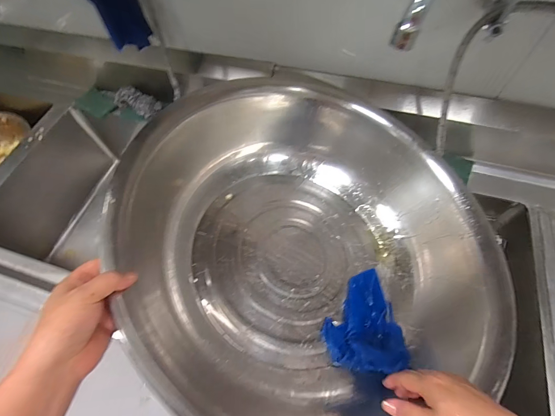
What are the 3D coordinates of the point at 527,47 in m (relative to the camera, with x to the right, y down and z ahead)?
(0.420, -0.269, 0.492)

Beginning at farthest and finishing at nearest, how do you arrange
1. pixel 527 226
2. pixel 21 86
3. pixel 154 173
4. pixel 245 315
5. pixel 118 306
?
1. pixel 21 86
2. pixel 527 226
3. pixel 245 315
4. pixel 154 173
5. pixel 118 306

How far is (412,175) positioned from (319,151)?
7.94 inches

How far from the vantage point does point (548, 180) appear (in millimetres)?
655

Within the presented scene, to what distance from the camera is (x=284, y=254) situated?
1.873ft

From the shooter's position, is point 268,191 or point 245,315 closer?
point 245,315

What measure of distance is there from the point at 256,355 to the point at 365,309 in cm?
21.7

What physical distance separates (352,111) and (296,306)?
16.01 inches

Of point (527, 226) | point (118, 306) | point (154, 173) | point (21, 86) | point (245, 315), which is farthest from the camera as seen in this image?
point (21, 86)

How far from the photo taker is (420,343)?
495 mm

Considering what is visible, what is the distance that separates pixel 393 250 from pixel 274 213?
0.267 meters

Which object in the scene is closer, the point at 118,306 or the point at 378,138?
the point at 118,306

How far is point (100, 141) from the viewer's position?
36.47 inches

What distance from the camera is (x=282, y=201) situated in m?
0.627

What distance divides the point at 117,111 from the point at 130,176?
21.05 inches

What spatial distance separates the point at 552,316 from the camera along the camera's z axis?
1.625ft

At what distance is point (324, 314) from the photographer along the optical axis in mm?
530

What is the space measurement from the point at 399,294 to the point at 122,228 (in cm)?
49.1

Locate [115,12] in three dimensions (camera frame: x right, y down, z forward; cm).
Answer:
(-29.7, -36.1, 53.8)

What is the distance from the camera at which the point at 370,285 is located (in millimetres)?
572

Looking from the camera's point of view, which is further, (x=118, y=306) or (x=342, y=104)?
(x=342, y=104)

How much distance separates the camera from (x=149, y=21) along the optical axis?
58.6 cm

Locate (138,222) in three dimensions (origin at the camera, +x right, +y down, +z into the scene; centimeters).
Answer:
(-18.3, 1.9, 38.6)
